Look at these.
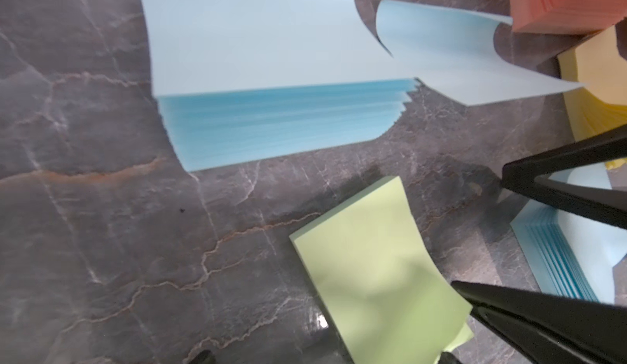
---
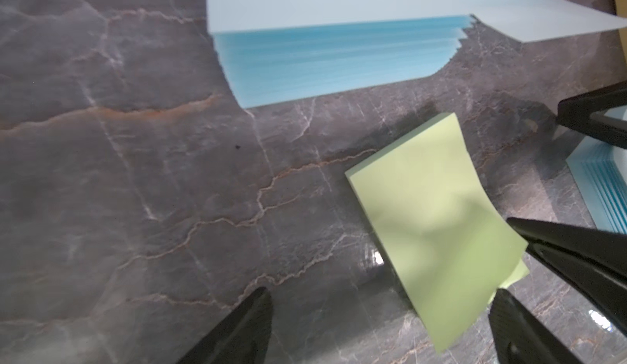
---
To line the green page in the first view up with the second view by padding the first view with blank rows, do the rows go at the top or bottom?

bottom

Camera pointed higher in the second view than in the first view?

no

